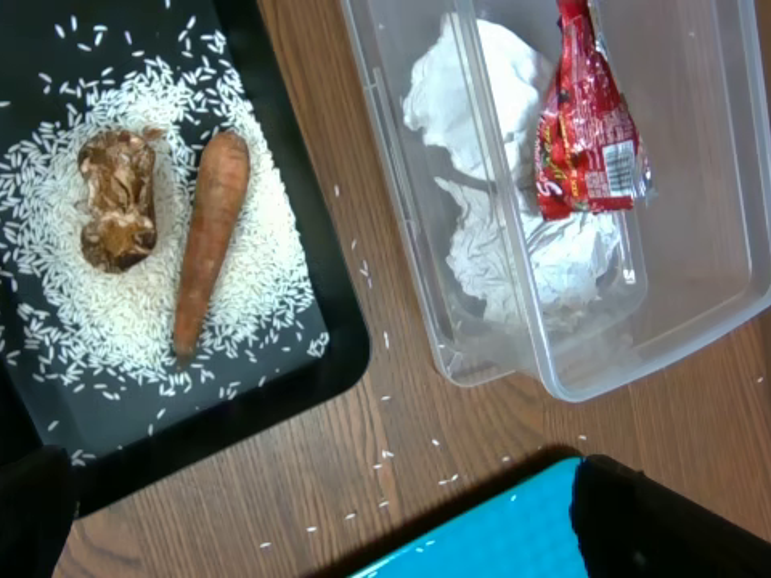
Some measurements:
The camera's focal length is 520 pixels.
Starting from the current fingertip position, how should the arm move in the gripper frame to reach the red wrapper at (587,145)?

16.7cm right, 1.0cm up, 26.9cm forward

